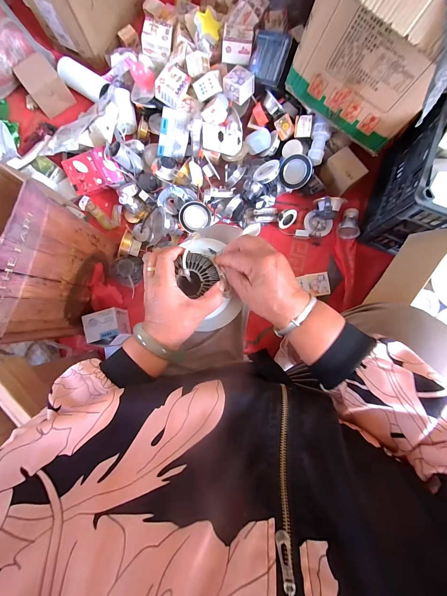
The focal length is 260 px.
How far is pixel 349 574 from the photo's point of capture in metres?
0.143

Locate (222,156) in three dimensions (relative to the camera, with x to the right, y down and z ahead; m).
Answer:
(-0.002, -0.454, 0.841)

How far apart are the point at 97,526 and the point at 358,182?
1.020 metres

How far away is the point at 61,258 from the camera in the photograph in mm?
574

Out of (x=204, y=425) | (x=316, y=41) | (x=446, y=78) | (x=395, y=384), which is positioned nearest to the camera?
(x=204, y=425)

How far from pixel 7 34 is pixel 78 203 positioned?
1.679 ft

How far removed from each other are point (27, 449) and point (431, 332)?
1.433ft

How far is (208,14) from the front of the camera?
750 millimetres

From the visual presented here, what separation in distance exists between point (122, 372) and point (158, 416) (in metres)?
0.126

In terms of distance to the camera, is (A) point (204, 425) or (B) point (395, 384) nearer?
(A) point (204, 425)

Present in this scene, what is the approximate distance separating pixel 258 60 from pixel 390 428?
0.961m

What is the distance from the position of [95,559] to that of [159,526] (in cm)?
3.4

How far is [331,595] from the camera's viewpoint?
0.135 meters

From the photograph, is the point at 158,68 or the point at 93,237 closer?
the point at 93,237

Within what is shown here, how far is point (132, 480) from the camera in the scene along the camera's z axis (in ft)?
0.589

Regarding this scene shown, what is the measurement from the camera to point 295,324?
285mm

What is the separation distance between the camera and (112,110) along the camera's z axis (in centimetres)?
79.3

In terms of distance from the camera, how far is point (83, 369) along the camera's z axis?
306 mm

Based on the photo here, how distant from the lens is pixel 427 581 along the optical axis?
0.146 m

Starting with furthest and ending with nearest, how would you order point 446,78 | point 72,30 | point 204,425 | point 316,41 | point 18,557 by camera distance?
1. point 72,30
2. point 316,41
3. point 446,78
4. point 204,425
5. point 18,557

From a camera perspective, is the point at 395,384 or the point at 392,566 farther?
the point at 395,384

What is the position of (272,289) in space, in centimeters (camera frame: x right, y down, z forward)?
(5.2, -0.9, 28.2)

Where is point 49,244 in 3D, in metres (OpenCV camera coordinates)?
(-0.351, -0.109, 0.528)
